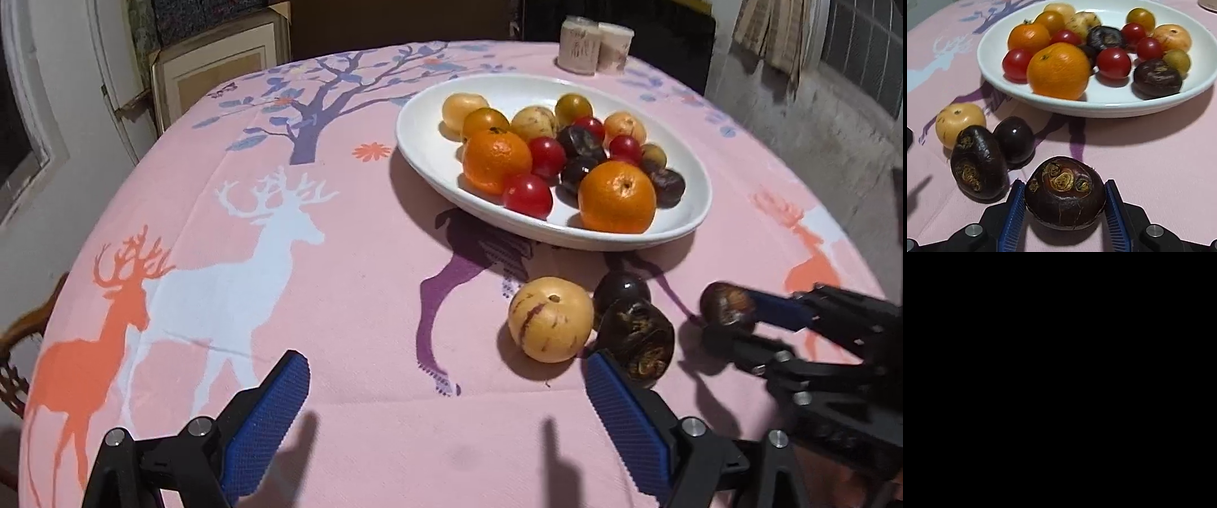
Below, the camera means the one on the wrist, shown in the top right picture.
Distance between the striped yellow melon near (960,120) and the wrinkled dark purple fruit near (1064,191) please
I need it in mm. Around 100 millimeters, point to point.
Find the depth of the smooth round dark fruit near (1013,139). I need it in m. About 0.153 meters from the camera.
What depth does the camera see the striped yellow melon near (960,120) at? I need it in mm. 161 millimeters or so.
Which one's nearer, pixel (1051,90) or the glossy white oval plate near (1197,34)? Pixel (1051,90), by the look of it.
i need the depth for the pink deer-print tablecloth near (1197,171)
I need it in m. 0.141 meters or so.
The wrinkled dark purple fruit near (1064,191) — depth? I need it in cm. Around 10.6 centimeters.
